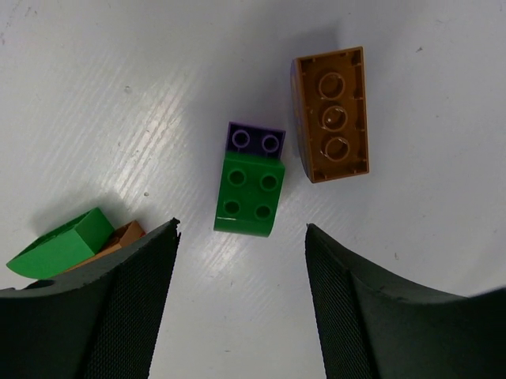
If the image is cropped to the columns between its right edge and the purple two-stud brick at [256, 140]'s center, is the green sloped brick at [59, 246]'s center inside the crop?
no
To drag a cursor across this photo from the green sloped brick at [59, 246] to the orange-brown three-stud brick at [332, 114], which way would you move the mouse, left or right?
right
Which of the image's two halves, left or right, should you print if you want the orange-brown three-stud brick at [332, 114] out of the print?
left
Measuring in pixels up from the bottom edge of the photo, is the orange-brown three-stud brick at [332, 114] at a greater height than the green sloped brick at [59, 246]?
yes
